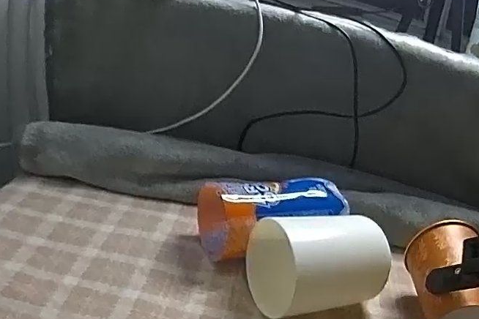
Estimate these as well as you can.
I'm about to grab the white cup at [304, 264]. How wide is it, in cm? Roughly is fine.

7

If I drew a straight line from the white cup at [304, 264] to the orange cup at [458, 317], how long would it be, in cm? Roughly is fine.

13

